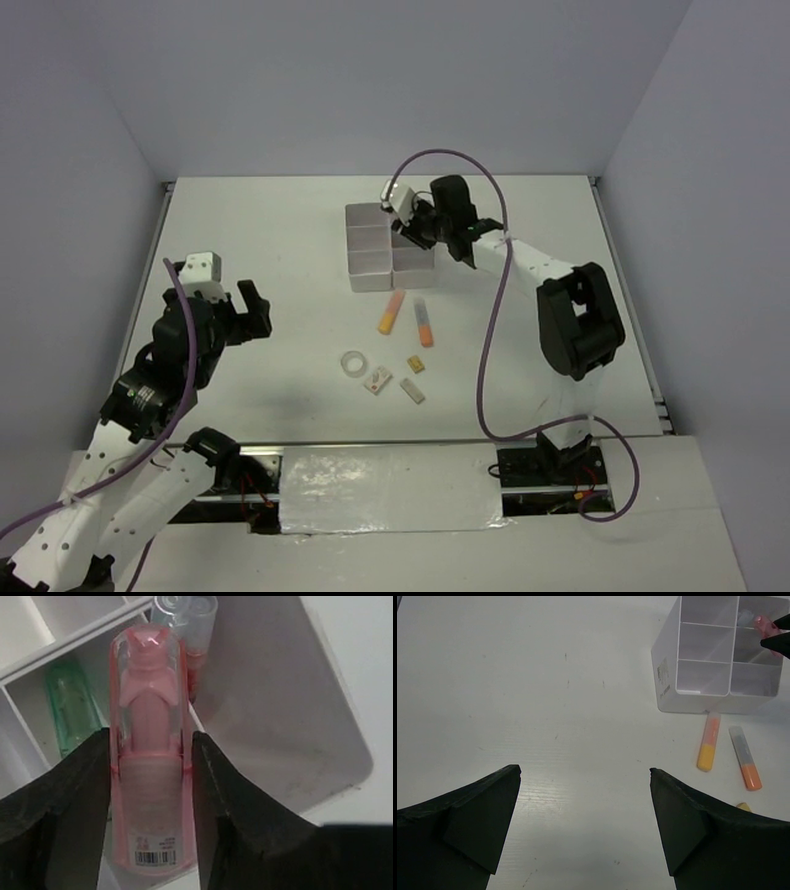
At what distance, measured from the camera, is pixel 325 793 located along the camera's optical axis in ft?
0.615

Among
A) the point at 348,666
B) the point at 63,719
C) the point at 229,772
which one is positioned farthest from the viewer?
the point at 348,666

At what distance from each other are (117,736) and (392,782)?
297 millimetres

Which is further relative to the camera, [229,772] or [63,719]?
[63,719]

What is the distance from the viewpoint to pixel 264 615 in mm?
178

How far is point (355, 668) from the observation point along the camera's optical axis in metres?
0.354

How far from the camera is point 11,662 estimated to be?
24.0cm

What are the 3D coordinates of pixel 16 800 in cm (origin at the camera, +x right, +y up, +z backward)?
(-3.4, -1.1, -9.1)

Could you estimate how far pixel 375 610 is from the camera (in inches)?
14.24

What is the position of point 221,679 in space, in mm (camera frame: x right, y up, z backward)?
(12, 31, -227)

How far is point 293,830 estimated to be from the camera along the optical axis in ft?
0.255

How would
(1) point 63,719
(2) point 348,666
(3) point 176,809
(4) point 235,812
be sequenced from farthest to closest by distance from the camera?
(2) point 348,666
(1) point 63,719
(3) point 176,809
(4) point 235,812

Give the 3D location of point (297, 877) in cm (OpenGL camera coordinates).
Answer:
(0.8, -1.0, -3.8)

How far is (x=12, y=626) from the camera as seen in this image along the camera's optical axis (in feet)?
0.785

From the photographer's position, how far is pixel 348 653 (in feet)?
1.151

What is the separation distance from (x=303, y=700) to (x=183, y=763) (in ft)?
0.239

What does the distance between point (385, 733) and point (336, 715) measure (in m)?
0.209

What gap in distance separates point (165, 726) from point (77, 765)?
30 millimetres

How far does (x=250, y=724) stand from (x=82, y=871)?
0.483 ft

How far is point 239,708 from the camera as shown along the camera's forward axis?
0.762 feet

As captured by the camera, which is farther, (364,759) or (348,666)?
(348,666)

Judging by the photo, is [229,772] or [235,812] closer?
[235,812]

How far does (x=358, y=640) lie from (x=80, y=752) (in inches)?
11.33
